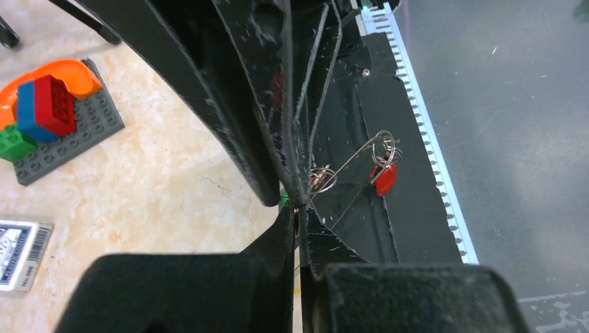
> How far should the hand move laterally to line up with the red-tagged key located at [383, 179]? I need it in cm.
Close to 8.1 cm right.
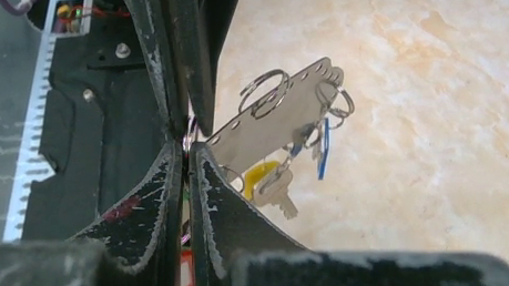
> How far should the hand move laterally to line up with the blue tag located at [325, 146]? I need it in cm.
Close to 10.0 cm right.
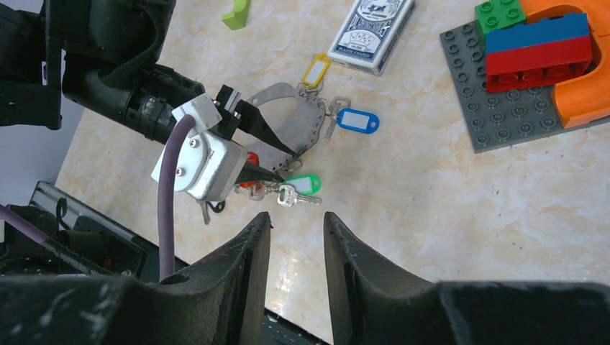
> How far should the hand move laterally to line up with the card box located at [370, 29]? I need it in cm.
Close to 7.5 cm right.
